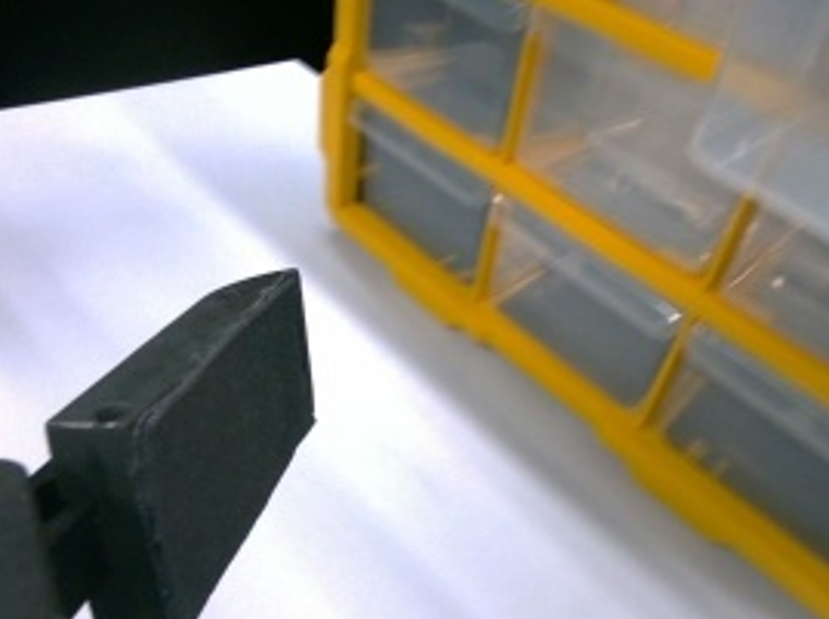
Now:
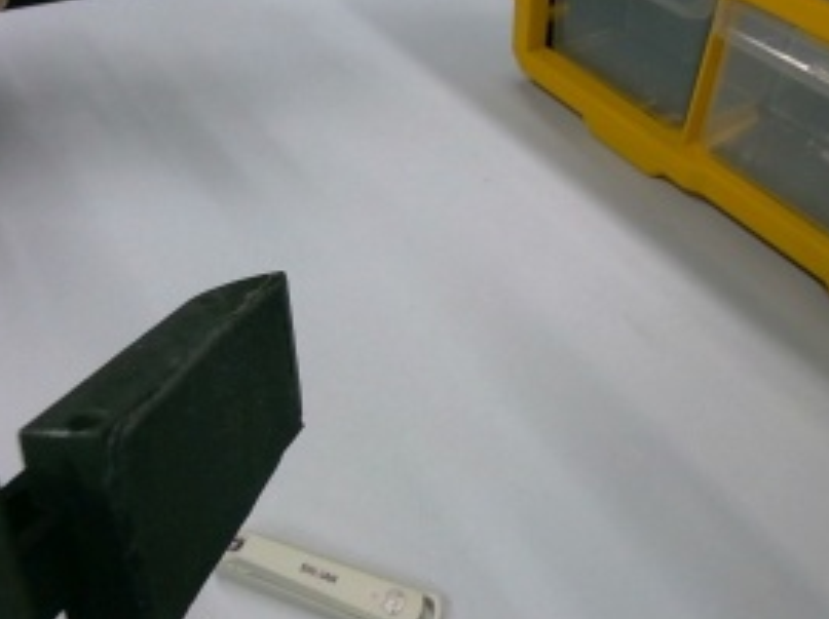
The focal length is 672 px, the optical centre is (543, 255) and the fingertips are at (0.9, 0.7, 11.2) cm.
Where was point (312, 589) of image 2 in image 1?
out of view
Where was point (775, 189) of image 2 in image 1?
[548, 345]
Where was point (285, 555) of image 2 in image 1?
out of view
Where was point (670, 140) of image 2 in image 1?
[462, 297]
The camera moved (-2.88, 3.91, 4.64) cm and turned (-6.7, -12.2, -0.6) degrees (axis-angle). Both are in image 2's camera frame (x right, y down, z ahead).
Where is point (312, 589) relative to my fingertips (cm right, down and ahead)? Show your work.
Match in image 1: out of view, so can't triangulate
Estimated depth ≈ 20.0 cm
Right of the camera ≈ -6.9 cm
Down from the camera ≈ 10.1 cm
From the fingertips = (right, down, depth) - fingertips = (-6.9, 10.1, 20.0) - (0.9, 0.7, 11.2) = (-7.8, 9.4, 8.8) cm
Would closing now pinch that exact spot? no
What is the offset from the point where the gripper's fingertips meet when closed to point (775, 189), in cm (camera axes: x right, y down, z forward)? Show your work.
Match in image 1: (548, 345)
Lens distortion: small
With the camera's turn undone = (548, 345) rotated by (6.7, 12.2, 0.6) degrees = (692, 268)
Shift in x = 692 - 775 = -83 px
Pixels from centre = 692 - 543 = 149 px
Depth = (focal length * move right - pixels from centre * move ahead) / shift = (672 * (-2.88) - 149 * 4.64) / (-83) = (-1935.36 - 691.36) / (-83) = -2626.72 / (-83) = 31.6 cm
Right of the camera = (x - centre x) * depth / focal length = (775 - 543) * 31.6 / 672 = 10.9 cm
Down from the camera = (y - centre y) * depth / focal length = (189 - 255) * 31.6 / 672 = -3.1 cm
From the fingertips = (right, down, depth) - fingertips = (10.9, -3.1, 31.6) - (0.9, 0.7, 11.2) = (10.0, -3.8, 20.4) cm
Would closing now pinch that exact spot? no
